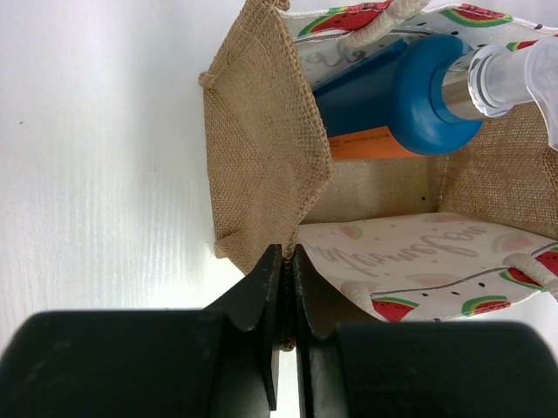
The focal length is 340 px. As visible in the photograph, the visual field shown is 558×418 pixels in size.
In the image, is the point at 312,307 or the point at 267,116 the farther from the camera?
the point at 267,116

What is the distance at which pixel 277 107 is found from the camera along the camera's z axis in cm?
14.3

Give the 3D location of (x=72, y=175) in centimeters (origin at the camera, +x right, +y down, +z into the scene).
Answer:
(-14.3, -2.3, 22.9)

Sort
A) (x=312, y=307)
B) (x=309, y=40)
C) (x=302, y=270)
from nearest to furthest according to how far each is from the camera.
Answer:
(x=312, y=307) < (x=302, y=270) < (x=309, y=40)

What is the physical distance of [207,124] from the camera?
24.7cm

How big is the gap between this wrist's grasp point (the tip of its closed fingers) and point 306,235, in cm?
10.2

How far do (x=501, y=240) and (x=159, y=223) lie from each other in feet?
0.785

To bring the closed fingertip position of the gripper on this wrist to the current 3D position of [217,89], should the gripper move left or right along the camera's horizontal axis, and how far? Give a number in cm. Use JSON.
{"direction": "left", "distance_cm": 4.4}

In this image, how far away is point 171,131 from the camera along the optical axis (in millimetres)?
246

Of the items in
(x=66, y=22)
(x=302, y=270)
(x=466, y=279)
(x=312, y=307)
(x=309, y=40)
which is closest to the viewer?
(x=312, y=307)

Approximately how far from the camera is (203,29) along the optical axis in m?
0.245

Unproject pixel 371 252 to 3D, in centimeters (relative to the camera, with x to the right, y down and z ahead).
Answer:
(6.1, 3.0, 23.4)

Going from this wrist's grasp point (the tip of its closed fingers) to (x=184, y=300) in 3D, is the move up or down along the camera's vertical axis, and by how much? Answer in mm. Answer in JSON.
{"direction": "down", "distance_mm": 51}

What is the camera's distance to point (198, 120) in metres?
0.251

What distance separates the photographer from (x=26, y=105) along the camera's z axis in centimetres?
21.6

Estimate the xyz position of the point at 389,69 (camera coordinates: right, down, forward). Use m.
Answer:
(0.049, -0.065, 0.156)

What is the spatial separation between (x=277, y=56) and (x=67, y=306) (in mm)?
226

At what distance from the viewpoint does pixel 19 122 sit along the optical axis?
216 mm

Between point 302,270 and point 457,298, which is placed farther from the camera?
point 457,298

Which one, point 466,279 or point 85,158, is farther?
point 85,158

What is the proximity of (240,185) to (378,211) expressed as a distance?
0.140 m

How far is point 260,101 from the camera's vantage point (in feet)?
0.523

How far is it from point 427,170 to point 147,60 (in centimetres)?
25.2

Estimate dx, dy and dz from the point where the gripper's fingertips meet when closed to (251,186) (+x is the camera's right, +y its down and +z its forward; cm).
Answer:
(-2.2, -3.4, 7.6)

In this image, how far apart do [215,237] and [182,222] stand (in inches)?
1.08

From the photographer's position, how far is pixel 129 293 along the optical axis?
249mm

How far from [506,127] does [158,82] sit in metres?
0.246
